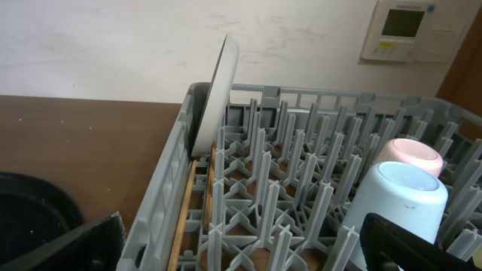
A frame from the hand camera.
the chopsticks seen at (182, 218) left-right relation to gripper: left
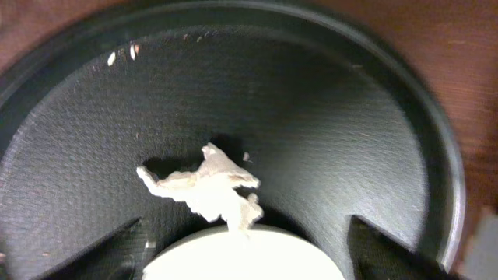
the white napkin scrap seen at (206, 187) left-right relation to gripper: left
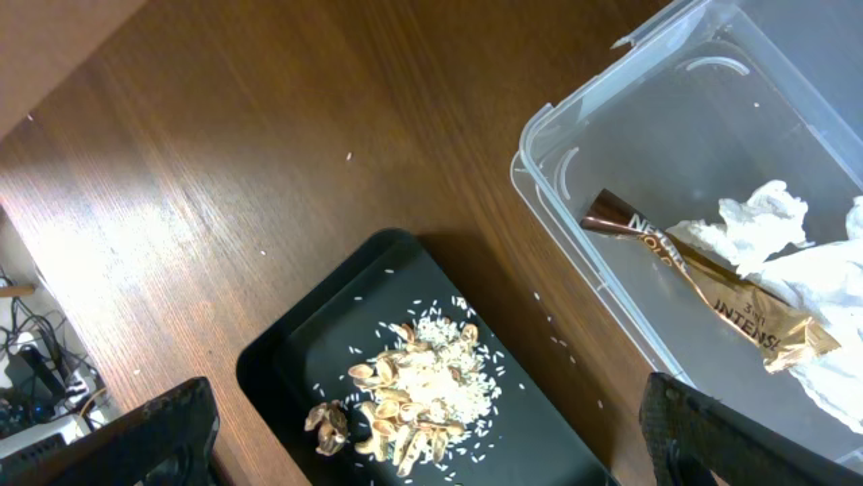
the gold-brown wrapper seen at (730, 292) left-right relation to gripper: right
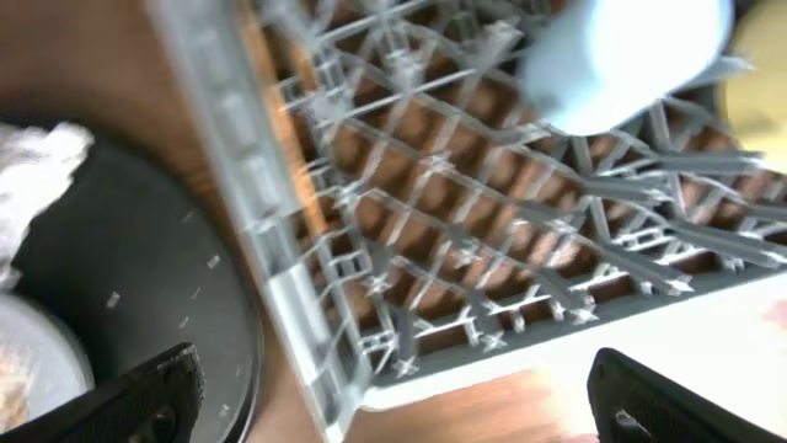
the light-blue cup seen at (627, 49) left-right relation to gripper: right
